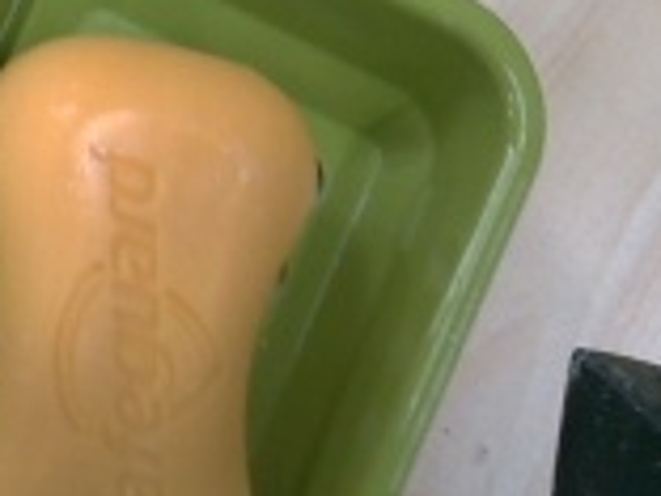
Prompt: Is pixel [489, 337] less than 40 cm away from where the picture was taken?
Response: Yes

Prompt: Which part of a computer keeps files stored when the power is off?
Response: The hard drive or SSD

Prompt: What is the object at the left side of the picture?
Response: An orange bar of soap

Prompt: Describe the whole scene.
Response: An orange bar of soap with lettering pressed into it rests in a green dish with rounded corners. The dish sits on a pale surface with faint streaks. Part of a dark object shows in the lower right corner.

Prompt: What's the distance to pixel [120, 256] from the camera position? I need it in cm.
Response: 12.2

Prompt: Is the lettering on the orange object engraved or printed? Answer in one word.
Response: Engraved

